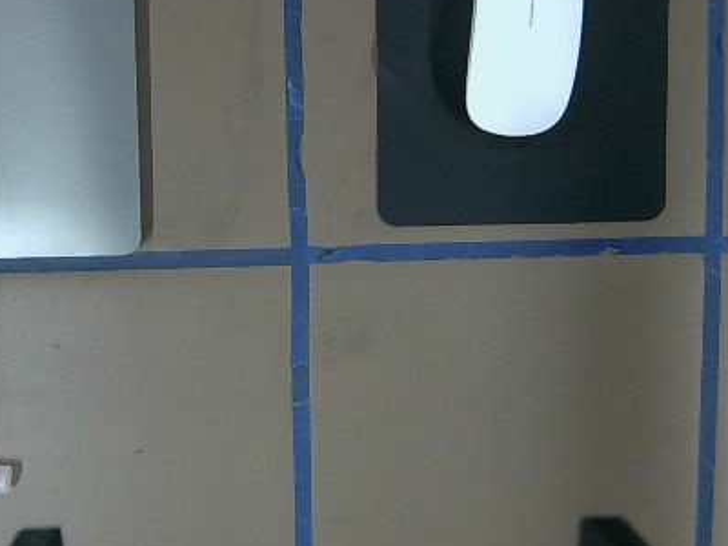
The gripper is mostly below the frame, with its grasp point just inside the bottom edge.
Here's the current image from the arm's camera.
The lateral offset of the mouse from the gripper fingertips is 13.2 cm right.
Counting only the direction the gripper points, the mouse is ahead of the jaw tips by 30.4 cm.
